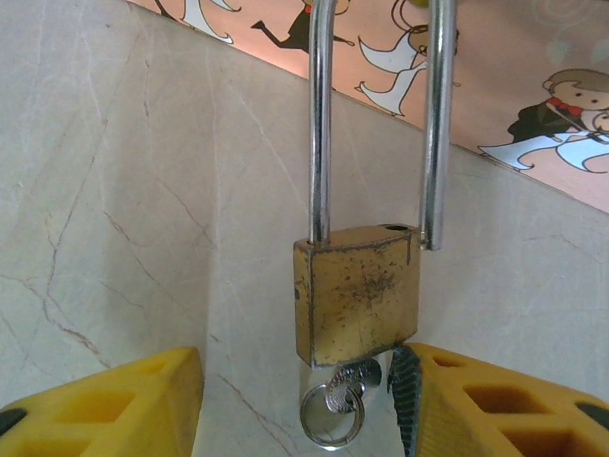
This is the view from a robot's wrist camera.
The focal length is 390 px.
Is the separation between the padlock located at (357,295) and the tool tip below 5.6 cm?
Yes.

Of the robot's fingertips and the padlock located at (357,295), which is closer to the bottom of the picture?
The robot's fingertips.

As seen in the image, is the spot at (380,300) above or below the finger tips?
Above.

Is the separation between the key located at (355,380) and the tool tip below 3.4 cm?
Yes.

